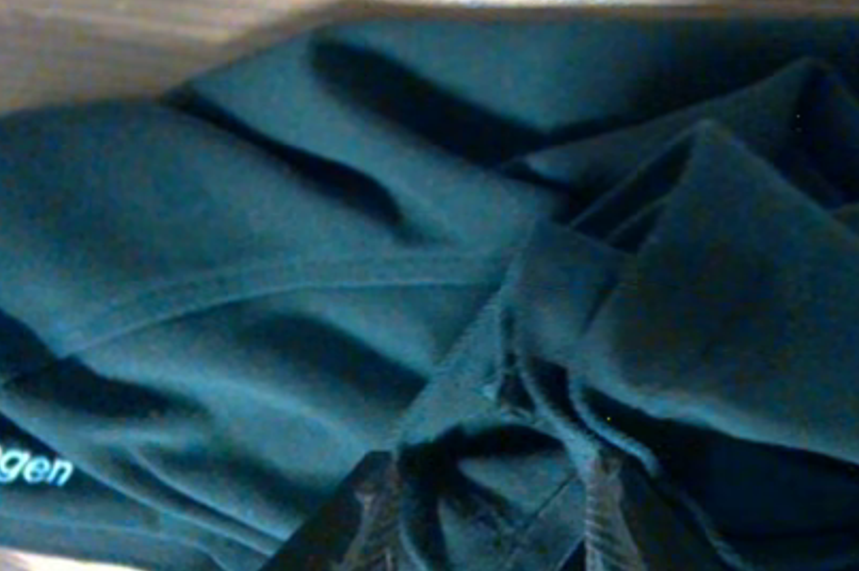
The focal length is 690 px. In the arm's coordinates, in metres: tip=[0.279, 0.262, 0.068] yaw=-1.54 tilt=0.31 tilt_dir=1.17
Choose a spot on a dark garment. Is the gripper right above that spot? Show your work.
Dark garment: pixel (484, 248)
Where the gripper would land: (537, 412)
Error right in the picture ≈ -0.019 m
Error up in the picture ≈ 0.019 m
Picture right, in the arm's axes = (cos(yaw), sin(yaw)) = (cos(-1.54), sin(-1.54)) = (0.031, -1.000)
Picture up, in the arm's axes = (-sin(yaw), cos(yaw)) = (1.000, 0.031)
Move = error right · picture right + error up · picture up = -0.019 · (0.031, -1.000) + 0.019 · (1.000, 0.031) = (0.018, 0.020) m
Target = tip + move = (0.279, 0.262) + (0.018, 0.020) = (0.297, 0.282) m
Distance to move = √(0.018² + 0.020²) = 0.027 m
Lined up (within 0.02 m)? 0.027 ≥ 0.02, so no
